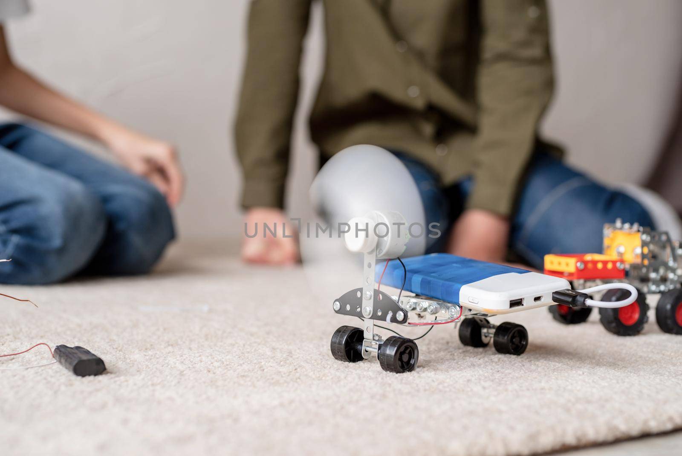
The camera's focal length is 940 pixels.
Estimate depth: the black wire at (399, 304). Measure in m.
0.682m.
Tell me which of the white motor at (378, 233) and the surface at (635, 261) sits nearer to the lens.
The white motor at (378, 233).
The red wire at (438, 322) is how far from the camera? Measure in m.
0.679m.
